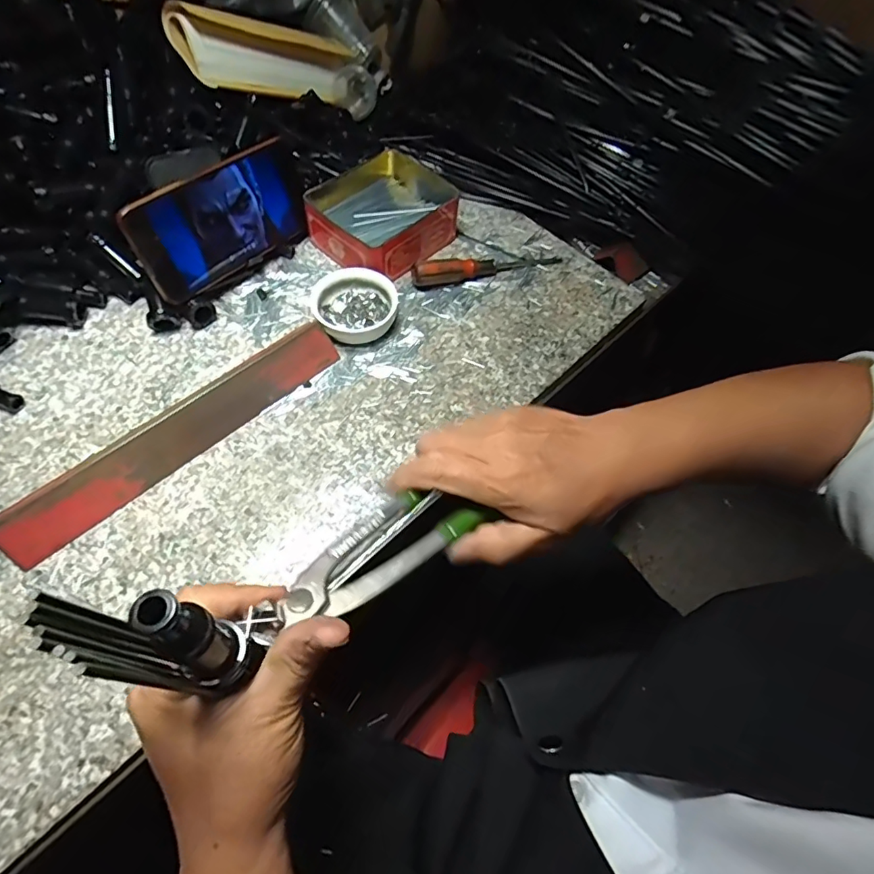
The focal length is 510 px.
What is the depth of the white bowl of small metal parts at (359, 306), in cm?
43.9
